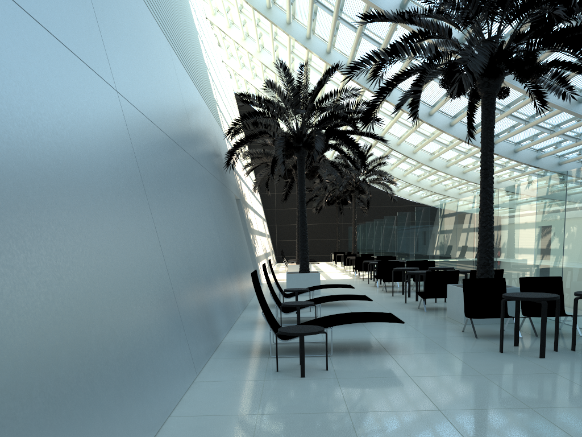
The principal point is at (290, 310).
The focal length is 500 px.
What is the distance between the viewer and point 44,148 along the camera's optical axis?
10.8ft

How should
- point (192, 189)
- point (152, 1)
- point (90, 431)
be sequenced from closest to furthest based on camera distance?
1. point (90, 431)
2. point (192, 189)
3. point (152, 1)

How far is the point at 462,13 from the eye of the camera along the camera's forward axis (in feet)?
27.2

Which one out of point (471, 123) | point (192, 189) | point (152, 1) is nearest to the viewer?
point (192, 189)

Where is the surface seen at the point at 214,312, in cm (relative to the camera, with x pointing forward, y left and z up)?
(789, 122, -2)

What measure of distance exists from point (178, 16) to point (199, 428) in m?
12.6

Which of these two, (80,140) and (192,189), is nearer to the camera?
(80,140)

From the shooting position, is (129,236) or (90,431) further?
(129,236)

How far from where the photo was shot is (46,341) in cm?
274

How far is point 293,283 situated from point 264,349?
743 cm

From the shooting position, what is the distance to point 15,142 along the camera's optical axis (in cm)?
294

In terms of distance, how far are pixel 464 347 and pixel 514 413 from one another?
2790 mm

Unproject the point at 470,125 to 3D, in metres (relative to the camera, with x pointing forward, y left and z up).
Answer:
(10.76, -3.89, 4.02)

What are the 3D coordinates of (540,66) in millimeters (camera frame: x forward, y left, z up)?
(8665, -4368, 4271)

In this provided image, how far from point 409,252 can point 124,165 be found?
1635cm

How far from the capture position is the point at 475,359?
6303 millimetres

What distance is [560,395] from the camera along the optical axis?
480 cm

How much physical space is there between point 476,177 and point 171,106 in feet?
71.0

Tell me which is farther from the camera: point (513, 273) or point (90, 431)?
point (513, 273)

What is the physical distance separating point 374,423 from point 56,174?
3.09m

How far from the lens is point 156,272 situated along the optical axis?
5.18 metres

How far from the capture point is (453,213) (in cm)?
1422

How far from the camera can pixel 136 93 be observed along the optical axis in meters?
6.25
